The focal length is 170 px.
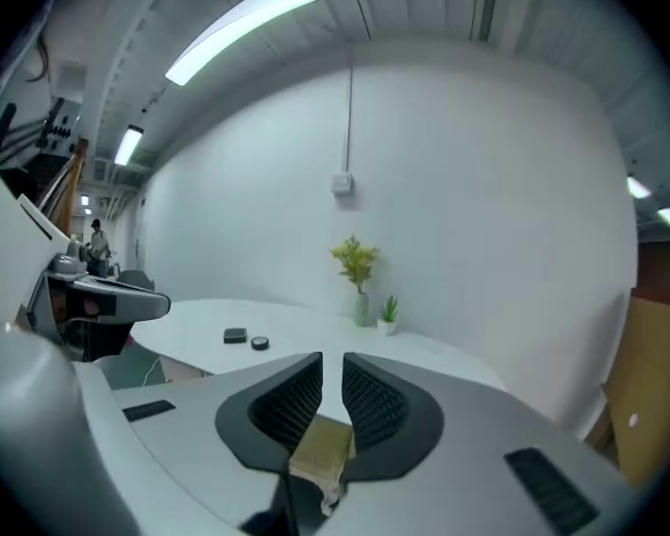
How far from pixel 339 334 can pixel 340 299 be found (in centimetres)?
22.0

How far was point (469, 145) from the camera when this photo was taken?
0.538 meters

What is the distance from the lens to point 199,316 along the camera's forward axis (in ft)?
1.789

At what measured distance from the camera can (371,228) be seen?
71.2cm

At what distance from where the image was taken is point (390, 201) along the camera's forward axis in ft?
2.227

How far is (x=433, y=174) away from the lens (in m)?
0.607

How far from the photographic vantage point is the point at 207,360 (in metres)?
0.322

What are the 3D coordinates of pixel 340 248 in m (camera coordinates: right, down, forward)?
(0.022, -0.074, 0.656)

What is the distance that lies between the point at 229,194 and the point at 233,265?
0.504 meters

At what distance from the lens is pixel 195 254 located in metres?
1.216

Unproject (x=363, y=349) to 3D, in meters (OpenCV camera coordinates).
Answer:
(0.081, 0.234, 0.464)

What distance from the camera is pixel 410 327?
0.659 meters

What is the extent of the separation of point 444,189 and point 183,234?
1985 mm

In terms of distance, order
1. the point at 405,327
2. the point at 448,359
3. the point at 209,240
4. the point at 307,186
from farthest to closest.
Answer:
the point at 209,240
the point at 307,186
the point at 405,327
the point at 448,359

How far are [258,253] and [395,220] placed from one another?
2.428 feet

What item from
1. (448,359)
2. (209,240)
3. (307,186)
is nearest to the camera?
(448,359)

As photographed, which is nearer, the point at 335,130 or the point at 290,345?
the point at 290,345

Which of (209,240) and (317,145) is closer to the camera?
(317,145)

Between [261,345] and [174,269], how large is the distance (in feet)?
5.746

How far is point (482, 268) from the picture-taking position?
0.557 m

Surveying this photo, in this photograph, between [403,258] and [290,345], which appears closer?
[290,345]

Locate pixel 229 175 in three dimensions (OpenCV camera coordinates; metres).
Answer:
(-0.758, -0.658, 1.038)

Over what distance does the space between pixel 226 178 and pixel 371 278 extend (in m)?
1.209
